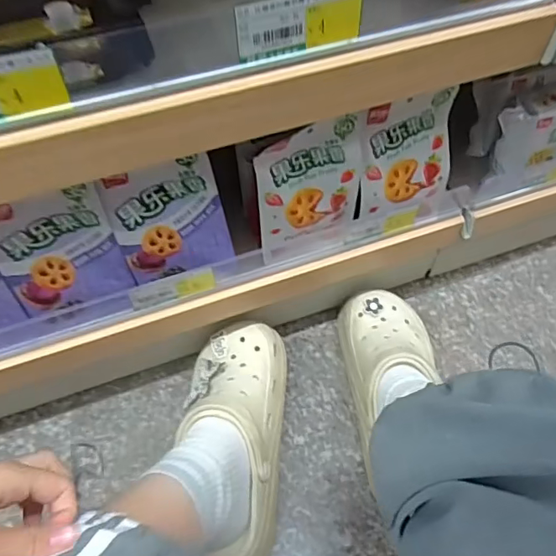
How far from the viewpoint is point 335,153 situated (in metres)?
0.446

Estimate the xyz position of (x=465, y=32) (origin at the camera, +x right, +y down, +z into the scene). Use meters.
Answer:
(0.128, -0.167, 0.347)

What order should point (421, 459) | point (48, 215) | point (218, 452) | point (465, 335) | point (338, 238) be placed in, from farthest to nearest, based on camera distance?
1. point (465, 335)
2. point (338, 238)
3. point (218, 452)
4. point (48, 215)
5. point (421, 459)

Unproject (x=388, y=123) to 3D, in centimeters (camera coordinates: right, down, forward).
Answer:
(9.9, -13.8, 45.7)

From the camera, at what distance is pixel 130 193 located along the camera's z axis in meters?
0.422

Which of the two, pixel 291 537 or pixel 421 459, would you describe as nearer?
pixel 421 459

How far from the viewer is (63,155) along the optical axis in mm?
375

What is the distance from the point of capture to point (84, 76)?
0.964ft

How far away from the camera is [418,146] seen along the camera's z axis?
480 millimetres

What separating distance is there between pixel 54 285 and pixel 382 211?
31.1 centimetres

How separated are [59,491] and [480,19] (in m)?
0.421

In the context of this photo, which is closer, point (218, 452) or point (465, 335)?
point (218, 452)

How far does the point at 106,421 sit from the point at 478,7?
21.65 inches

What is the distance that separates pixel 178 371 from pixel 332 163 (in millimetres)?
332

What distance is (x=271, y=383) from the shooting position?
1.837 ft

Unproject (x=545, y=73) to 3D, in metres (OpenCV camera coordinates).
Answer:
(0.282, -0.216, 0.538)

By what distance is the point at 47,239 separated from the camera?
1.391ft

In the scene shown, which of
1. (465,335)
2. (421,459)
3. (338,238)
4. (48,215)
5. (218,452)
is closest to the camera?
(421,459)

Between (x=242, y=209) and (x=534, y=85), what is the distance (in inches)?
13.08

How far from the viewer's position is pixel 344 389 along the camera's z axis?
0.616m

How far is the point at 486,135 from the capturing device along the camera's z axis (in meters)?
0.571

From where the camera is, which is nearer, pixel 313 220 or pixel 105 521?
pixel 105 521

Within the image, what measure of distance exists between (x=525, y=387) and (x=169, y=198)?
1.005 ft
